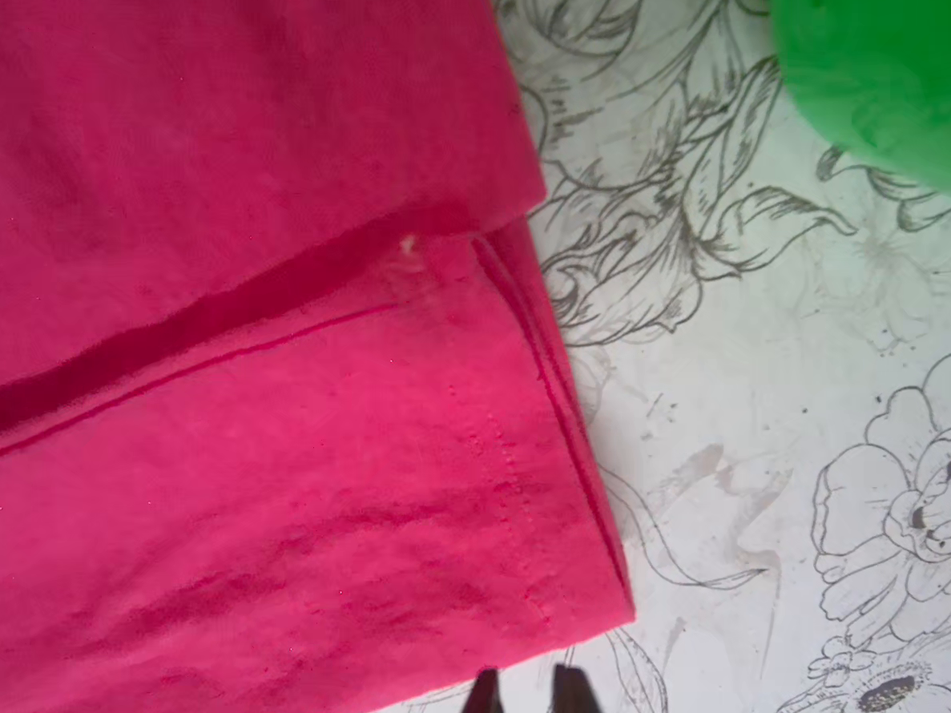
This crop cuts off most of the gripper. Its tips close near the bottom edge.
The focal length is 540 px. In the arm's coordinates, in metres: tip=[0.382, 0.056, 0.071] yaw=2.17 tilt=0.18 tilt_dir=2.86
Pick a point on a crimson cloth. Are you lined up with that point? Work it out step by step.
Crimson cloth: pixel (188, 489)
Where the gripper would land: (507, 525)
Error right in the picture ~ -0.074 m
Error up in the picture ~ 0.018 m
Picture right, in the arm's axes = (cos(yaw), sin(yaw)) = (cos(2.17), sin(2.17)) = (-0.564, 0.826)
Picture up, in the arm's axes = (-sin(yaw), cos(yaw)) = (-0.826, -0.564)
Move = error right * picture right + error up * picture up = -0.074 * (-0.564, 0.826) + 0.018 * (-0.826, -0.564) = (0.027, -0.071) m
Goal = tip + move = (0.382, 0.056) + (0.027, -0.071) = (0.409, -0.015) m
Distance to move = sqrt(0.027**2 + (-0.071)**2) = 0.076 m
Lined up (within 0.02 m)? 0.076 >= 0.02, so no
